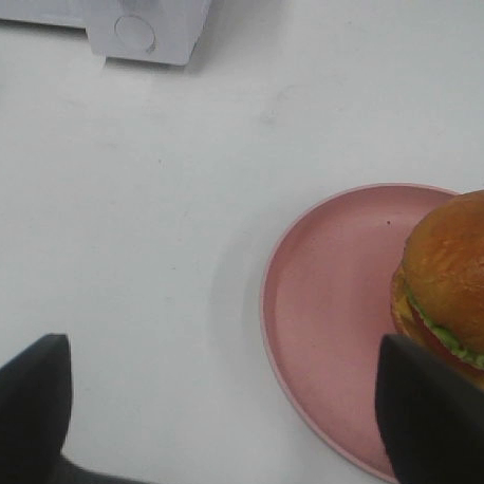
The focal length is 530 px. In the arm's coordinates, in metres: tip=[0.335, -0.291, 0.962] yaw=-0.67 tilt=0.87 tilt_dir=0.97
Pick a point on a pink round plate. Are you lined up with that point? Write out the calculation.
Pink round plate: at (326, 298)
Where the gripper would land if lowered vertically: (244, 467)
Gap right in the image ≈ 0.060 m
Gap up in the image ≈ 0.108 m
Image right, in the arm's axes = (cos(yaw), sin(yaw)) = (cos(-0.67), sin(-0.67)) = (0.784, -0.621)
Image up, in the arm's axes = (-sin(yaw), cos(yaw)) = (0.621, 0.784)
Move = gap right × image right + gap up × image up = 0.060 × (0.784, -0.621) + 0.108 × (0.621, 0.784) = (0.114, 0.047) m
New position = tip + move = (0.335, -0.291) + (0.114, 0.047) = (0.449, -0.244) m
Length of the move = √(0.114² + 0.047²) = 0.123 m
Lined up (within 0.02 m)? 0.123 ≥ 0.02, so no
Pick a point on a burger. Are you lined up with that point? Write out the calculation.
Burger: at (478, 282)
Where the gripper would land if lowered vertically: (244, 467)
Gap right in the image ≈ 0.125 m
Gap up in the image ≈ 0.082 m
Image right, in the arm's axes = (cos(yaw), sin(yaw)) = (cos(-0.67), sin(-0.67)) = (0.784, -0.621)
Image up, in the arm's axes = (-sin(yaw), cos(yaw)) = (0.621, 0.784)
Move = gap right × image right + gap up × image up = 0.125 × (0.784, -0.621) + 0.082 × (0.621, 0.784) = (0.149, -0.013) m
New position = tip + move = (0.335, -0.291) + (0.149, -0.013) = (0.484, -0.304) m
Length of the move = √(0.149² + (-0.013)²) = 0.150 m
Lined up (within 0.02 m)? 0.150 ≥ 0.02, so no
